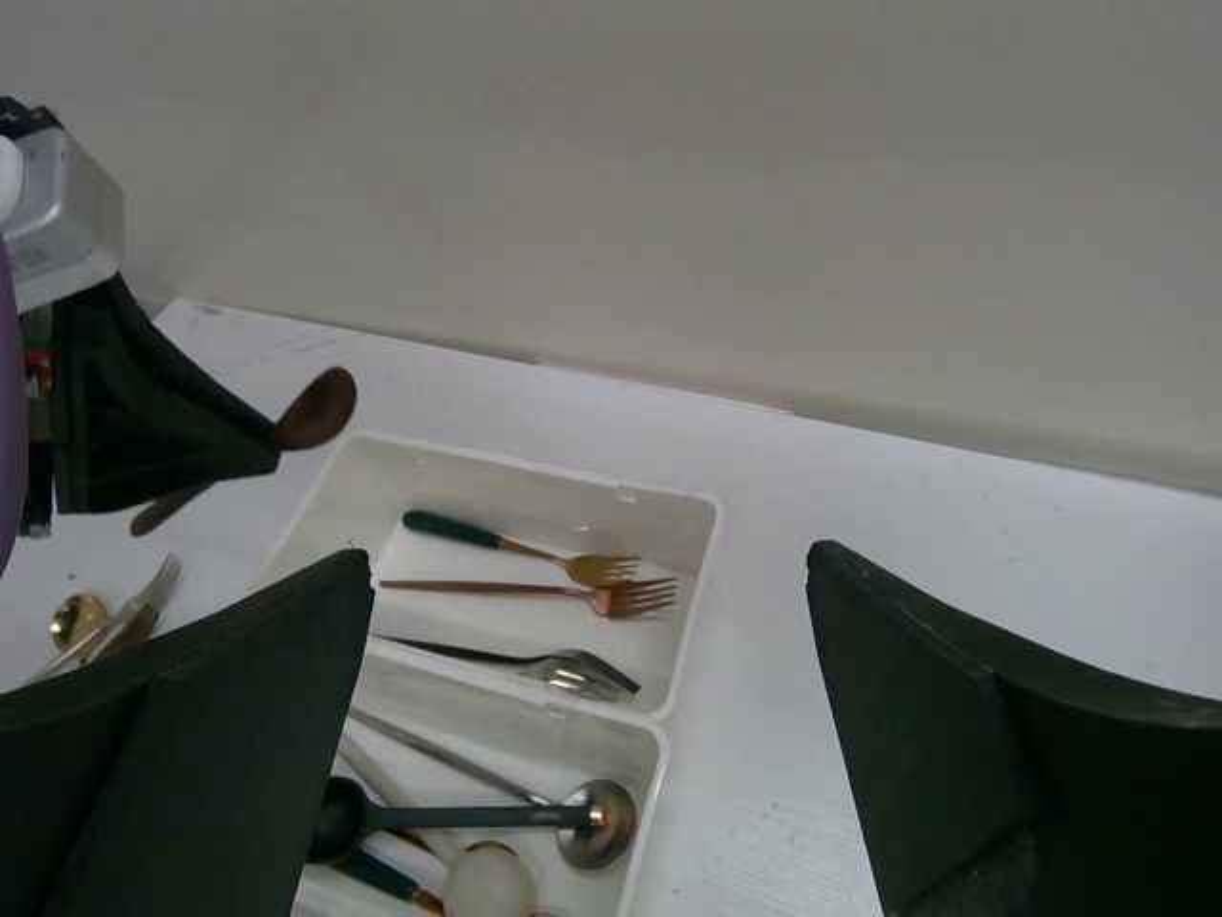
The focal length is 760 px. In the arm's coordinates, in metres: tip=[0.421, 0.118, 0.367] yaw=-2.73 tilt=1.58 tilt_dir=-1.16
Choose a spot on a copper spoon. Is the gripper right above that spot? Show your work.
Copper spoon: pixel (312, 421)
Spot straight below the gripper: (678, 900)
Gap right in the picture: about -0.146 m
Gap up in the picture: about 0.156 m
Picture right, in the arm's axes = (cos(yaw), sin(yaw)) = (cos(-2.73), sin(-2.73)) = (-0.916, -0.400)
Picture up, in the arm's axes = (-sin(yaw), cos(yaw)) = (0.400, -0.916)
Move = gap right * picture right + gap up * picture up = -0.146 * (-0.916, -0.400) + 0.156 * (0.400, -0.916) = (0.196, -0.084) m
Target = tip + move = (0.421, 0.118) + (0.196, -0.084) = (0.617, 0.034) m
Distance to move = sqrt(0.196^2 + (-0.084)^2) = 0.213 m
Lined up (within 0.02 m)? 0.213 >= 0.02, so no
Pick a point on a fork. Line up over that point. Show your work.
Fork: pixel (625, 600)
Spot straight below the gripper: (678, 900)
Gap right in the picture: about -0.025 m
Gap up in the picture: about 0.179 m
Picture right, in the arm's axes = (cos(yaw), sin(yaw)) = (cos(-2.73), sin(-2.73)) = (-0.916, -0.400)
Picture up, in the arm's axes = (-sin(yaw), cos(yaw)) = (0.400, -0.916)
Move = gap right * picture right + gap up * picture up = -0.025 * (-0.916, -0.400) + 0.179 * (0.400, -0.916) = (0.095, -0.154) m
Target = tip + move = (0.421, 0.118) + (0.095, -0.154) = (0.516, -0.036) m
Distance to move = sqrt(0.095^2 + (-0.154)^2) = 0.181 m
Already lined up (within 0.02 m)? 0.181 >= 0.02, so no
